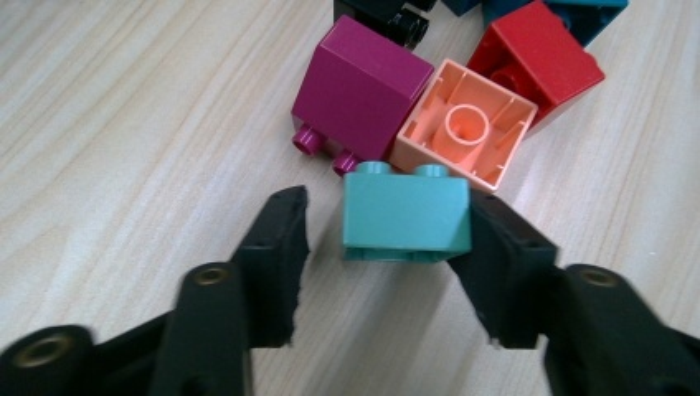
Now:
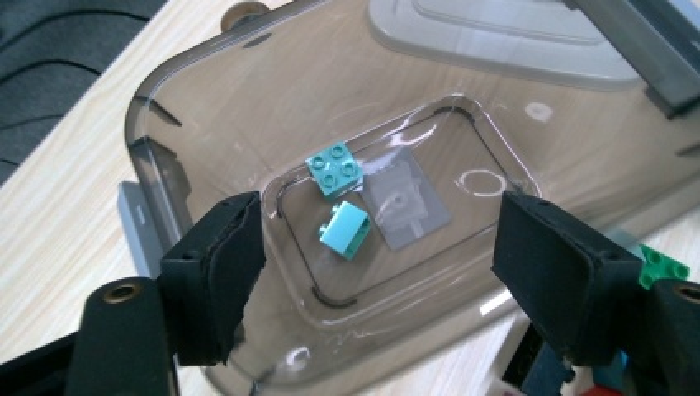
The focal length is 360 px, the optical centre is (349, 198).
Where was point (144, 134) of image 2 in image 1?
out of view
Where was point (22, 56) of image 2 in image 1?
out of view
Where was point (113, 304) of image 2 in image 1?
on the gripper
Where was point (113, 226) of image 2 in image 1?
out of view
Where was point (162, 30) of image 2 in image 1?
out of view
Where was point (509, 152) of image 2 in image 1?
out of view
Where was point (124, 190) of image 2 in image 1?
out of view
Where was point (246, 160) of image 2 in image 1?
out of view
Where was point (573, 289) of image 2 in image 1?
on the gripper
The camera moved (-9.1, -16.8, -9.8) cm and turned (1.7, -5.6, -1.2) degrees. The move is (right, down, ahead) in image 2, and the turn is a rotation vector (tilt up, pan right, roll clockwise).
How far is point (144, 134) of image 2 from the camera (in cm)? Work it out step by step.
In image 1: out of view, so can't triangulate
Depth by eye ≈ 15.8 cm
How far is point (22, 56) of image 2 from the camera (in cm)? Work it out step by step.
In image 1: out of view, so can't triangulate
Depth by eye ≈ 113.0 cm
